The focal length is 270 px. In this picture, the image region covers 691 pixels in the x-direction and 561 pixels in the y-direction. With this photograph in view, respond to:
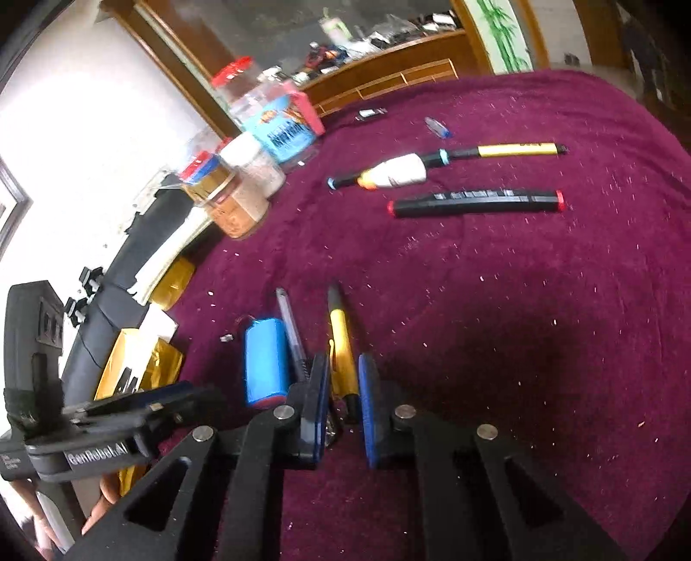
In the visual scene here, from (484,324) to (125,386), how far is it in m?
0.49

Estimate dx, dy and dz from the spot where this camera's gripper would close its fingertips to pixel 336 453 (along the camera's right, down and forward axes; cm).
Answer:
(-0.6, 5.9, 0.5)

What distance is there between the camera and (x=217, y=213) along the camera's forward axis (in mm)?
328

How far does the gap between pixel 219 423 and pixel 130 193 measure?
5.307 feet

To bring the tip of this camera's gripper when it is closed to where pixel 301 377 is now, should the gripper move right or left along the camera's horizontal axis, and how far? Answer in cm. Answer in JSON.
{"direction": "left", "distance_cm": 2.9}

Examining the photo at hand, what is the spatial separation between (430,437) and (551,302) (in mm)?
113

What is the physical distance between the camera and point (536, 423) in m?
0.09

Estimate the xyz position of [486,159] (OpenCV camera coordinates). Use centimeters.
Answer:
(14.0, -12.9, 21.1)

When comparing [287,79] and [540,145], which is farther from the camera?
[287,79]

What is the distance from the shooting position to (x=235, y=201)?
0.33 meters

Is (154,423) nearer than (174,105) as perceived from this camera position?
Yes

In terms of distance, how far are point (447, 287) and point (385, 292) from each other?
0.146 ft

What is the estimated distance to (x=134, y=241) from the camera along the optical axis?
1.05m

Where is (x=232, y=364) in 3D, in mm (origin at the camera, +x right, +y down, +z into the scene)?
(-102, 68, 222)

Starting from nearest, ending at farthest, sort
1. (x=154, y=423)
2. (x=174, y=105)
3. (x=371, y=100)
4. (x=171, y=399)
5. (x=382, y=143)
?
(x=154, y=423) → (x=171, y=399) → (x=382, y=143) → (x=371, y=100) → (x=174, y=105)

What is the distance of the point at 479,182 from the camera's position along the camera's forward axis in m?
0.20

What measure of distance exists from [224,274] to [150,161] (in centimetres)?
154.2

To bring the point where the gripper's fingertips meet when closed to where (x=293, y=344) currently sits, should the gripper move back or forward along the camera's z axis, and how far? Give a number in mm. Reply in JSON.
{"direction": "forward", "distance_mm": 60}

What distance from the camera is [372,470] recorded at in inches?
4.67

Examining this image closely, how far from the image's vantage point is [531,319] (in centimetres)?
12.1

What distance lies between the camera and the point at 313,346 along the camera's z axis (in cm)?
18.9

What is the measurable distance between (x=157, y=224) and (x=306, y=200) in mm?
1249

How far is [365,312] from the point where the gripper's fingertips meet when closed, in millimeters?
60

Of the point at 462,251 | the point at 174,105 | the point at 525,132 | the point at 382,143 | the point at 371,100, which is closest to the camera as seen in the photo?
the point at 462,251

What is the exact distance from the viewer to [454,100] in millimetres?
324

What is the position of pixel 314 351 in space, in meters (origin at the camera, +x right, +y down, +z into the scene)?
(-0.022, 0.044, 0.186)

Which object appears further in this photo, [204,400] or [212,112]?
[212,112]
